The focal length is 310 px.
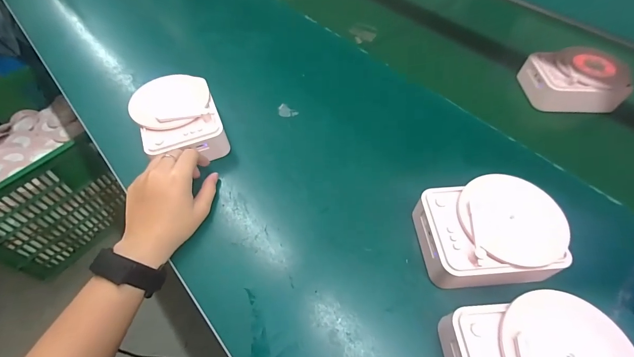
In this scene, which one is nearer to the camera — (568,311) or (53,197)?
(568,311)

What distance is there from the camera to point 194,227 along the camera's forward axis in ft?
1.147

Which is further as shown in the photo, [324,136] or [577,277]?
[324,136]

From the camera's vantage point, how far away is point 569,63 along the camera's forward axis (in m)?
0.482

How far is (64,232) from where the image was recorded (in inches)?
39.97

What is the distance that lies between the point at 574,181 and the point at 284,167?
0.373 m

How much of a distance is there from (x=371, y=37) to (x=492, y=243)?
46.1 centimetres

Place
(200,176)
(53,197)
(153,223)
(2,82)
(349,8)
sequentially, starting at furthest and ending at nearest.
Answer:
(2,82) > (53,197) > (349,8) > (200,176) > (153,223)

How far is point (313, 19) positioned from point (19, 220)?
0.986m

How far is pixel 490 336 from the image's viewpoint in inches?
10.13

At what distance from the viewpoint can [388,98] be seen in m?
0.497

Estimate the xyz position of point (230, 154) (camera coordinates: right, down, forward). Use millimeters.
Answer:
(-117, -33, 424)

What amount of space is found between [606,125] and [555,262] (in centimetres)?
32.2

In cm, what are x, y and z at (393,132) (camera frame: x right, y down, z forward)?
(11.1, -6.8, 45.5)

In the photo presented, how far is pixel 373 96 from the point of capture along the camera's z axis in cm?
50.1

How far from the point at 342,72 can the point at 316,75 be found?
45 millimetres

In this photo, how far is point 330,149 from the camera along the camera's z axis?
0.443 meters

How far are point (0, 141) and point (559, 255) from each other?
1.518 metres

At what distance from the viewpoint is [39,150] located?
950mm

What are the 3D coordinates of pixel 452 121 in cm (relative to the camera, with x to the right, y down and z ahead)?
(19.7, -8.4, 45.3)

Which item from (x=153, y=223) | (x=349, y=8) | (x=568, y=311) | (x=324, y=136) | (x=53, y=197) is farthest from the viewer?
(x=53, y=197)

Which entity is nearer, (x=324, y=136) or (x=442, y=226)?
(x=442, y=226)

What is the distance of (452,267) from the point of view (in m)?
0.291
